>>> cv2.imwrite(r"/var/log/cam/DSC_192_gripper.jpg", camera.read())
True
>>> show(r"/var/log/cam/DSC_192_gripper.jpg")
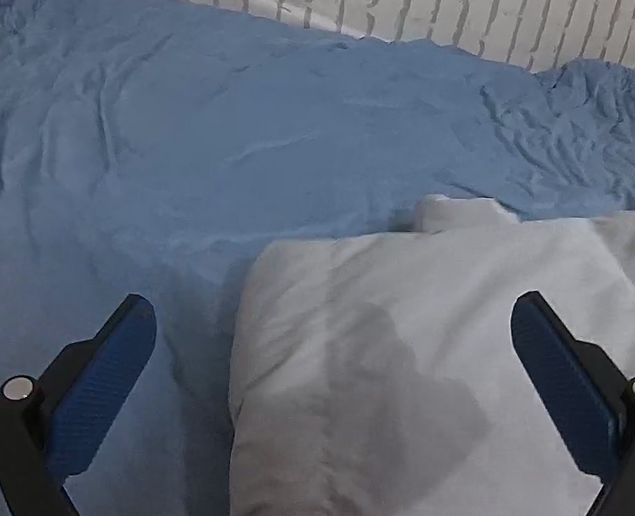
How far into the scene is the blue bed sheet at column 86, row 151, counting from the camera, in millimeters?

423 millimeters.

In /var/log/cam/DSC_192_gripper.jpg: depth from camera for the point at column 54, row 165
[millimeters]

393 millimeters.

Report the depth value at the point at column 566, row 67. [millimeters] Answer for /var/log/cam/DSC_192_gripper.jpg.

934 millimeters.

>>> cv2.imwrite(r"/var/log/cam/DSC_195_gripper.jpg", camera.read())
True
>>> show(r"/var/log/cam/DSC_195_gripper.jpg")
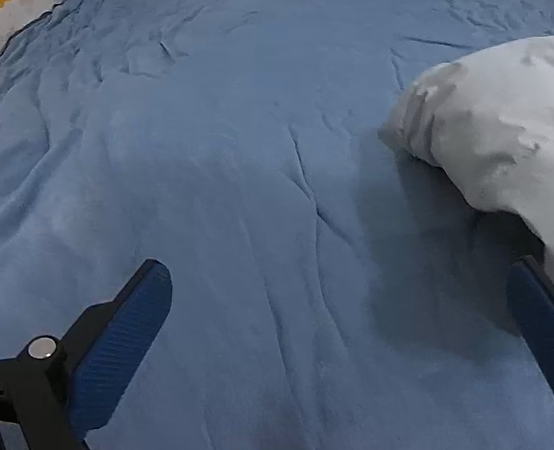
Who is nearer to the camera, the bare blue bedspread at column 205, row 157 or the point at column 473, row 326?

The point at column 473, row 326.

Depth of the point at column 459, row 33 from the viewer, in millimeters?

620 millimeters.

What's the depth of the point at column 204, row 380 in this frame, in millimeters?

201 millimeters.

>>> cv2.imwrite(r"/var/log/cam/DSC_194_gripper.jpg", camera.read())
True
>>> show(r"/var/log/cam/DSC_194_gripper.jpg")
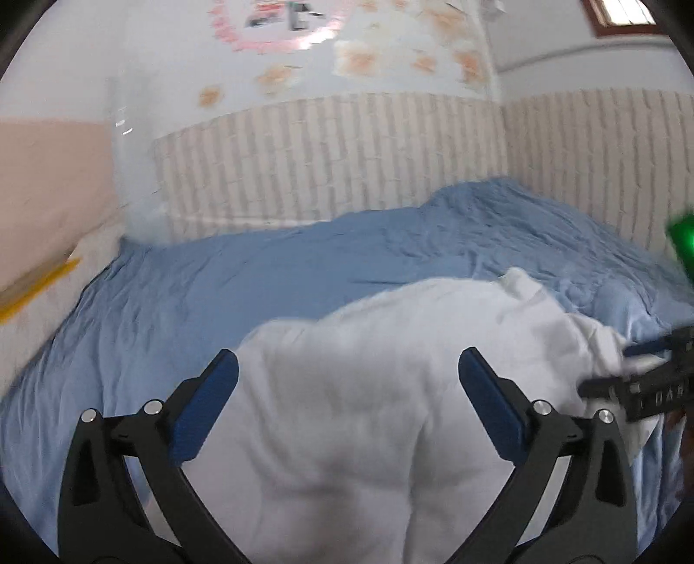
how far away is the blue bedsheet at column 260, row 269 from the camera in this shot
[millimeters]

730 millimeters.

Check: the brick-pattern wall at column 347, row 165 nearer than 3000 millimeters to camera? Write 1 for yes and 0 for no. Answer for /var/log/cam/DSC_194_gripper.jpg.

1

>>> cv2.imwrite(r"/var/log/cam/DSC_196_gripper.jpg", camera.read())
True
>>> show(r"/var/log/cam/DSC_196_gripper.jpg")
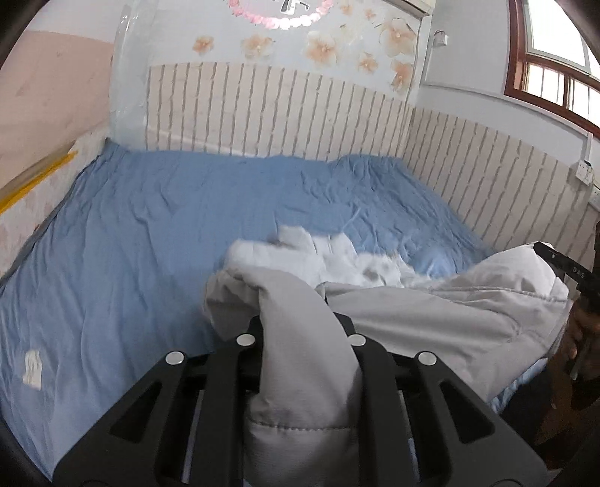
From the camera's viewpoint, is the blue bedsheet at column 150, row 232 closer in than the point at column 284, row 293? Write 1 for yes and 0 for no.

0

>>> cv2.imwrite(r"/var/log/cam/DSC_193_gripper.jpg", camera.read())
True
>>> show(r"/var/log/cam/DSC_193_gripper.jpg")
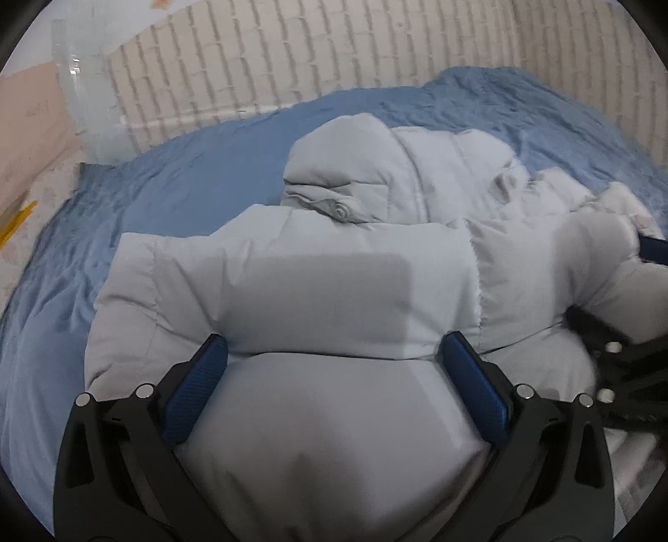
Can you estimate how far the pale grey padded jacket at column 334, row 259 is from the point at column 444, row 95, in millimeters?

799 millimeters.

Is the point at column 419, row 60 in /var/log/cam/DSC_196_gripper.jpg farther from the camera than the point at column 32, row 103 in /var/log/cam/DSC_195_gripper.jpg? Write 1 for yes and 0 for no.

1

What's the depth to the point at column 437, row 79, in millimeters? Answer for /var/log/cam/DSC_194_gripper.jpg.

1006 millimeters.

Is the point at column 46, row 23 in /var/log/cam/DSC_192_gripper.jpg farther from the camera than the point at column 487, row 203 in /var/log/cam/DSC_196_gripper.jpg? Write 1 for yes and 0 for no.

0

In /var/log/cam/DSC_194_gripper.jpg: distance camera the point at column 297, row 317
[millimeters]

483 millimeters.

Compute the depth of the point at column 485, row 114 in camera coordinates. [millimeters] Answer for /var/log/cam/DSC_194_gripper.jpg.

1103 millimeters.

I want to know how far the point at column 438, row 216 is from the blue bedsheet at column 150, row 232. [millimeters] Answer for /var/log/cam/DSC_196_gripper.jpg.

1251 millimeters.

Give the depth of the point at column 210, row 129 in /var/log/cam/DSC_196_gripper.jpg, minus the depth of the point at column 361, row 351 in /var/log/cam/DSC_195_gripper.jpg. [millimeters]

968 millimeters.

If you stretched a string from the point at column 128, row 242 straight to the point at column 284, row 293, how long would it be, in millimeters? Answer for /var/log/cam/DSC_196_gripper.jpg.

605 millimeters.

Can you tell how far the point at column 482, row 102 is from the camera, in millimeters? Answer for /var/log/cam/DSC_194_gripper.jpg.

1073 millimeters.

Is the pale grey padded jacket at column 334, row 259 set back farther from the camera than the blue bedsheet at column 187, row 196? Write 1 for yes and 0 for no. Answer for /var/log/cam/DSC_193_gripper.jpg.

0

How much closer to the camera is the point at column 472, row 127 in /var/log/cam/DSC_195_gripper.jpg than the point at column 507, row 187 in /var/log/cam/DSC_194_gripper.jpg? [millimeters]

830 millimeters.

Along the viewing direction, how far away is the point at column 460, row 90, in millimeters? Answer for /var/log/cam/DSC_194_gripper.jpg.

1040 millimeters.

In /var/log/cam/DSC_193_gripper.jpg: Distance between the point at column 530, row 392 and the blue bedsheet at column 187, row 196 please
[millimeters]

434 millimeters.

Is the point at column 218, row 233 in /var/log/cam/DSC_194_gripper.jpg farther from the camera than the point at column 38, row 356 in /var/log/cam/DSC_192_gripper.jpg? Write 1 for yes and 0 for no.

1

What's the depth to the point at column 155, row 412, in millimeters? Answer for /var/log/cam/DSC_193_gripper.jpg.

56 millimeters.

